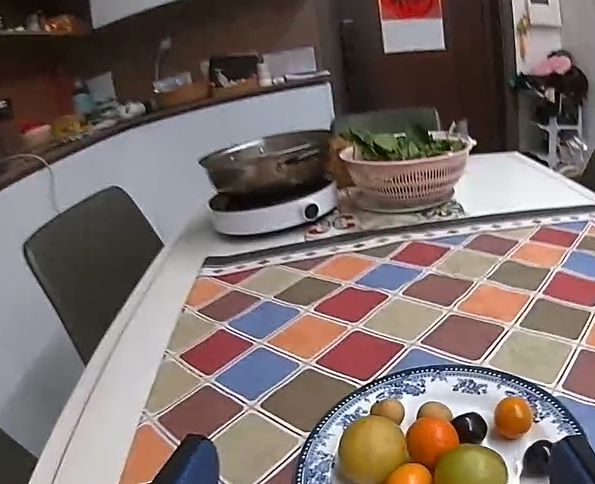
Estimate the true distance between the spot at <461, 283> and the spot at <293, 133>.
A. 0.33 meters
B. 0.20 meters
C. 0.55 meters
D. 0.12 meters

C. 0.55 meters

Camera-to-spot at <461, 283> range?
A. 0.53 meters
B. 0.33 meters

A. 0.53 meters

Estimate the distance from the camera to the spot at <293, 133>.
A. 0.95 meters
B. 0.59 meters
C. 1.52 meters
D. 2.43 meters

A. 0.95 meters

